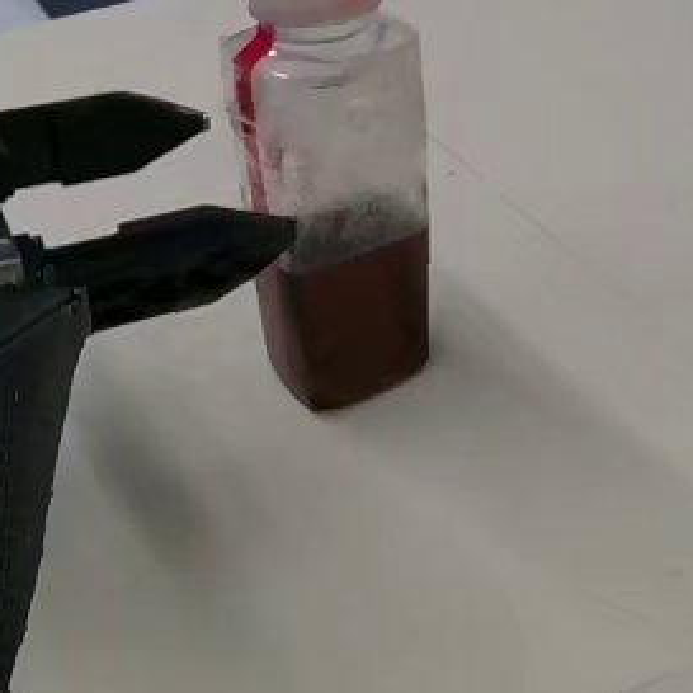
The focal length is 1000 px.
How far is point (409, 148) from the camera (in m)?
0.301
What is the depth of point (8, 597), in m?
0.076
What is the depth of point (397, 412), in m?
0.339
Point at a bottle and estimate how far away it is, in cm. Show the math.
Position in the image: (328, 115)
Edges: (245, 175), (425, 158)
Size in the image = sqrt((425 - 245)^2 + (175 - 158)^2) = 181 px
Actual size: about 5.5 cm
Depth = focal length * actual size / size in the image = 1000 * 5.5 / 181 = 30.4 cm
